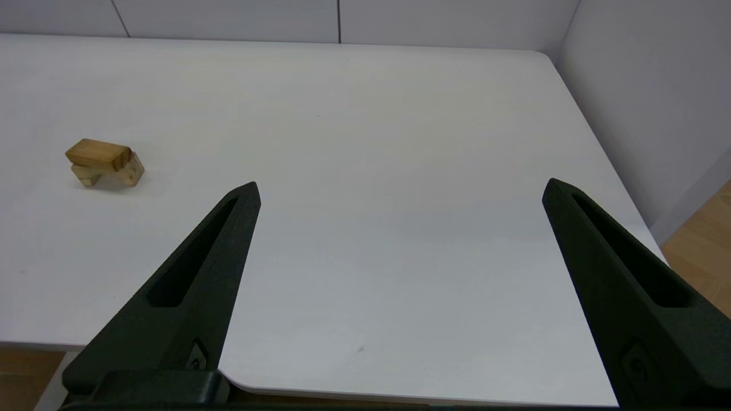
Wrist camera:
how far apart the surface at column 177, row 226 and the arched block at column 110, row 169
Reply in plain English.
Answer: A string stretched from the surface at column 177, row 226 to the arched block at column 110, row 169 would measure 4.1 in.
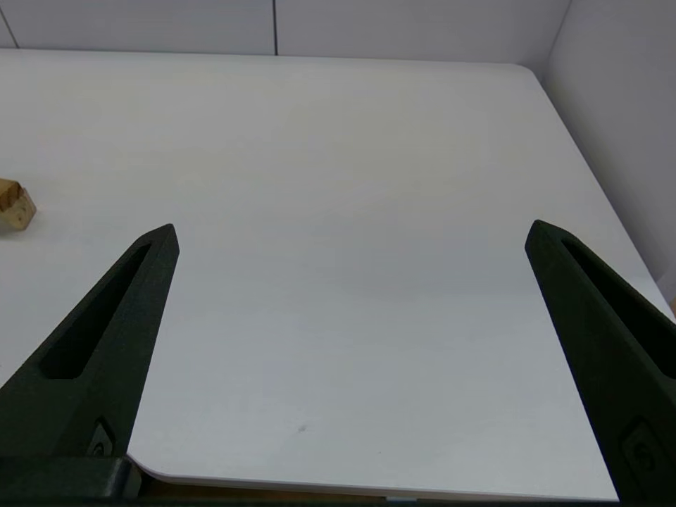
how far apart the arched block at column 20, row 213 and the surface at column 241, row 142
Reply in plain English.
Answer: A string stretched from the arched block at column 20, row 213 to the surface at column 241, row 142 would measure 9.4 in.
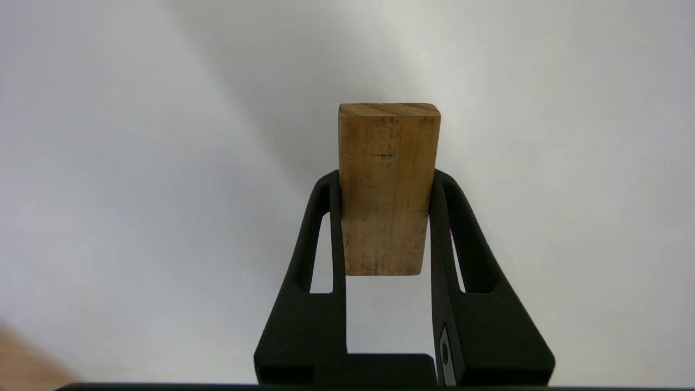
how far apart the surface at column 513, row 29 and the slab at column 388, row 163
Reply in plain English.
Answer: A string stretched from the surface at column 513, row 29 to the slab at column 388, row 163 would measure 5.5 in.
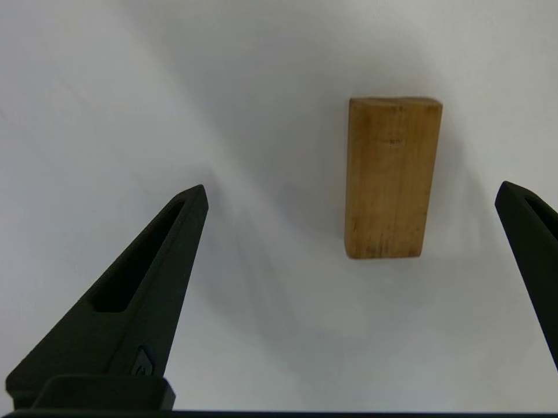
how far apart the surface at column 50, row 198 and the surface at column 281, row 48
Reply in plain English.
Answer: A string stretched from the surface at column 50, row 198 to the surface at column 281, row 48 would measure 4.7 in.
